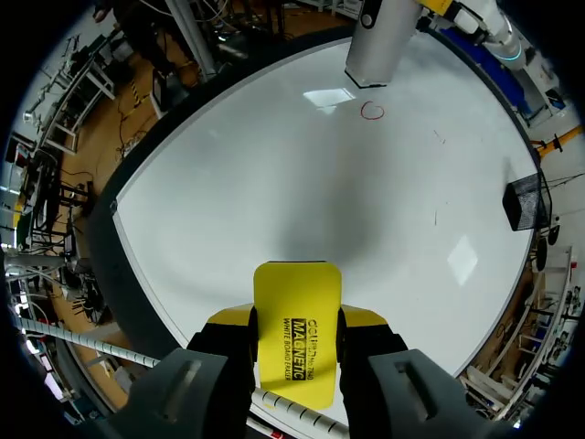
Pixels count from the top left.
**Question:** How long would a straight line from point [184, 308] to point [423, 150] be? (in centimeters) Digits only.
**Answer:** 35.8

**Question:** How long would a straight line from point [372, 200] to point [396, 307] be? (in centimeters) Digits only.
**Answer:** 12.3

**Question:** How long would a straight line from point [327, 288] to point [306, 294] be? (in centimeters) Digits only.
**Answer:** 1.2

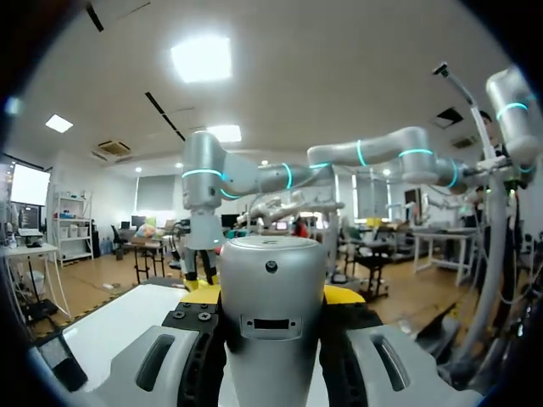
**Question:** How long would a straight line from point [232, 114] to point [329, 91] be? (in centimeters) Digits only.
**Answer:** 149.1

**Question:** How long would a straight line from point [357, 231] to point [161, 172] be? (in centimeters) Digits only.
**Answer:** 522.1

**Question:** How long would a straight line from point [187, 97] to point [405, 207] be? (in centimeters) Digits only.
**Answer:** 573.0

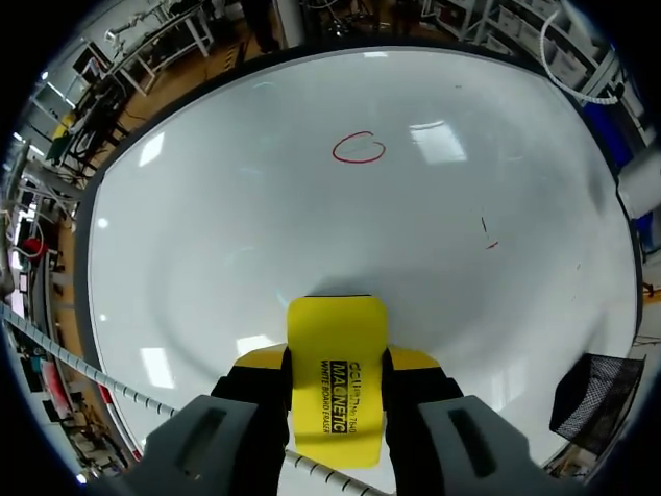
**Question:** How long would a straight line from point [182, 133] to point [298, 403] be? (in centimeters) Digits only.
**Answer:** 26.4

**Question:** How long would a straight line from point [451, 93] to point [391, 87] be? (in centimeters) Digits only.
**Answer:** 6.5

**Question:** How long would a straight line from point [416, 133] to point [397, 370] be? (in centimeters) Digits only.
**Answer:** 16.2

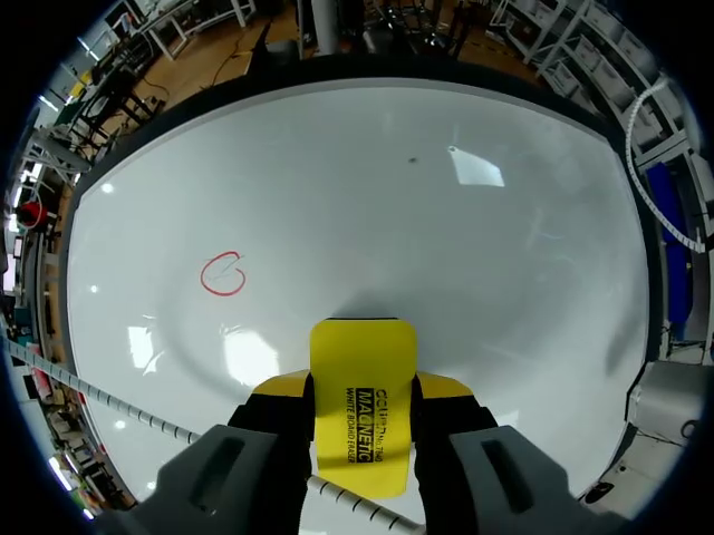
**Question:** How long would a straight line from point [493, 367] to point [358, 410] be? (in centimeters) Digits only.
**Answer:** 10.1

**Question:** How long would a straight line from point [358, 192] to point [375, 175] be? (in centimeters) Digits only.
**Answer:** 1.7

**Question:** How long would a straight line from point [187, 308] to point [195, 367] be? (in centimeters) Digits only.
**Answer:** 4.4

